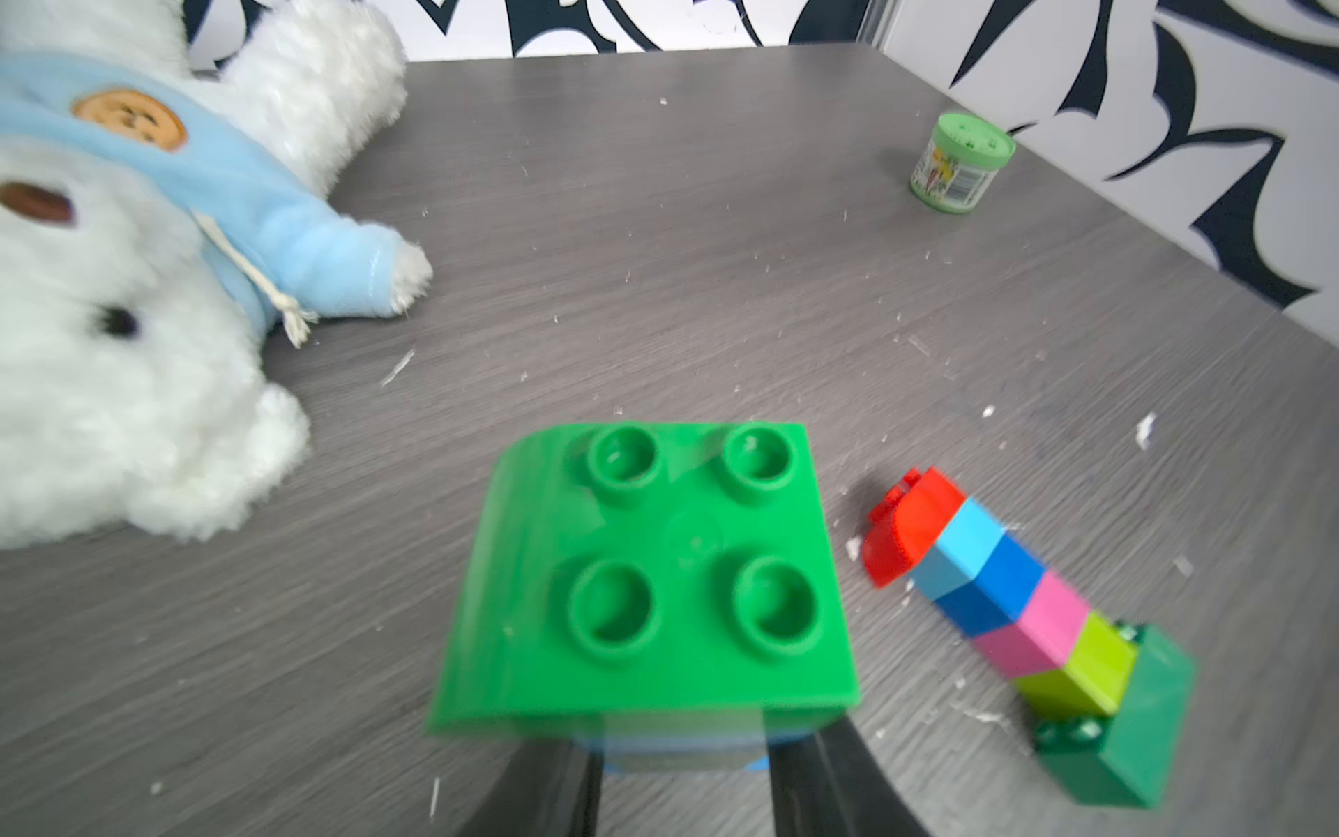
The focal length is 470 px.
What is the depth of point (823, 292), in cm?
32.8
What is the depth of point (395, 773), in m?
0.15
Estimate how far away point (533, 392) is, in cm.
24.2
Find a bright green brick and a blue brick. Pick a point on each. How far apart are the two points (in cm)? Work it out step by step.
Bright green brick: pixel (1085, 687), depth ≈ 17.0 cm
Blue brick: pixel (955, 559), depth ≈ 19.0 cm
Offset across the image ≈ 5.2 cm
Depth offset = 19.0 − 17.0 = 2.0 cm
Distance = √(offset across the image² + depth offset²) = √(5.2² + 2.0²) = 5.6 cm
